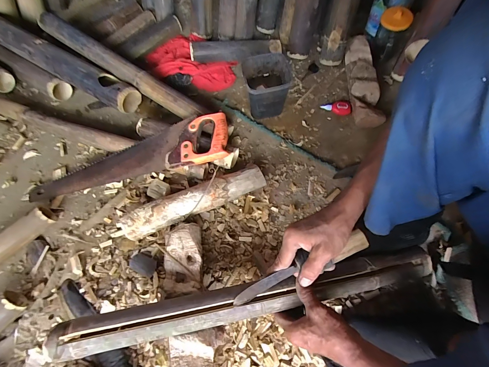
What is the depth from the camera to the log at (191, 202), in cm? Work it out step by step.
Edge pixels: (121, 230), (262, 173)
Physical size across the line of sight ≈ 34.0 cm
Apparent size = sqrt((262 - 121)^2 + (230 - 173)^2) = 152 px
Focal length ≈ 260 px
Depth = focal length * physical size / apparent size = 260 * 34.0 / 152 = 58.2 cm
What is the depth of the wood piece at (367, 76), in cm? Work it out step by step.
Edge pixels: (353, 37), (372, 127)
Physical size across the line of sight ≈ 26.1 cm
Apparent size = sqrt((372 - 353)^2 + (127 - 37)^2) = 92 px
Depth = focal length * physical size / apparent size = 260 * 26.1 / 92 = 73.8 cm
